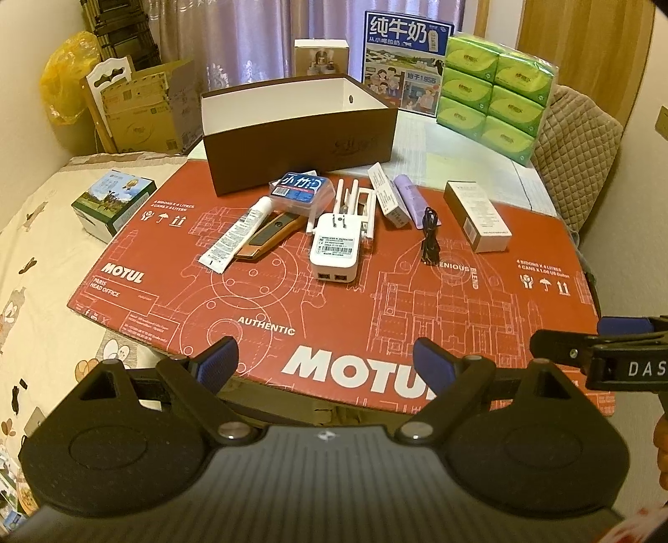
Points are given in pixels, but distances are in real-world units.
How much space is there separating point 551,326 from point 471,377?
37.1 cm

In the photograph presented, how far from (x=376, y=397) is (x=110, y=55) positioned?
6.654ft

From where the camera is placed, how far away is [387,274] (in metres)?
0.40

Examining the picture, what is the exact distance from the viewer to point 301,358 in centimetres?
32.2

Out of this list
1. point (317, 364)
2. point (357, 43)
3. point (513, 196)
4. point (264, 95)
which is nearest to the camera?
point (317, 364)

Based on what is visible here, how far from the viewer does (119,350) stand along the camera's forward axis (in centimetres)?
59.1

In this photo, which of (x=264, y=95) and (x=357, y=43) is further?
(x=357, y=43)

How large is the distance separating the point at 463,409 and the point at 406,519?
0.04 m

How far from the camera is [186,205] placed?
0.49 metres

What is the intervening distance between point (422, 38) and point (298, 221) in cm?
59.1

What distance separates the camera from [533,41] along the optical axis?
1.819 ft

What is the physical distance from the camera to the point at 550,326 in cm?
34.0

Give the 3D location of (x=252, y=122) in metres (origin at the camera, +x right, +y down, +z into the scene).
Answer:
(-0.172, -0.334, 0.661)

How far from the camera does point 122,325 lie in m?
0.33

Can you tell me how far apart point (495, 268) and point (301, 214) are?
0.29 m

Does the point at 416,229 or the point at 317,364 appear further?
the point at 416,229

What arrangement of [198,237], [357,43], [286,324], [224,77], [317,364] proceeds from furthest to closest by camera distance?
1. [224,77]
2. [357,43]
3. [198,237]
4. [286,324]
5. [317,364]

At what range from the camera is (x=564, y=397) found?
63 millimetres

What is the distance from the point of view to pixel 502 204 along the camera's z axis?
20.22 inches

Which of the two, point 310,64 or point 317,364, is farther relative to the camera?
point 310,64

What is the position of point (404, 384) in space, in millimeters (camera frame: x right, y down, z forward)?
(81, 125, 302)

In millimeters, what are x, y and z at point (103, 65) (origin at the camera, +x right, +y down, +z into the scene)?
(-1100, -988, 997)

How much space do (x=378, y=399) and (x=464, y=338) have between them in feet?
0.43
